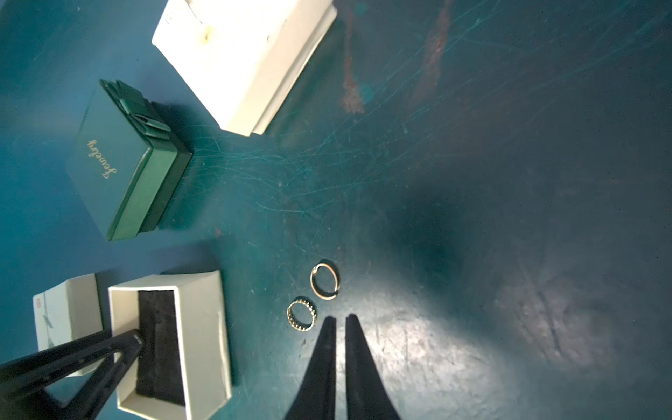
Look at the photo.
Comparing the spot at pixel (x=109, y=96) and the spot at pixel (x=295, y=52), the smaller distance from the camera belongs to the spot at pixel (x=295, y=52).
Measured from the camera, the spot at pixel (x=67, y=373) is 6.3 inches away.
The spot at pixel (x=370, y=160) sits 5.3 inches from the camera.
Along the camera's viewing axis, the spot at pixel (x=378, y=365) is 5.2 inches out.
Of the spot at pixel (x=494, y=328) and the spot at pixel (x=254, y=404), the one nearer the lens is the spot at pixel (x=494, y=328).
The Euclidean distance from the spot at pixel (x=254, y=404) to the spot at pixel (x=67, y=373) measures 5.0 inches.
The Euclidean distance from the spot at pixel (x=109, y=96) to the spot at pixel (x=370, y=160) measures 8.0 inches.
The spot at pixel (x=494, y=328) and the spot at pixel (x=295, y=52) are 6.7 inches apart.
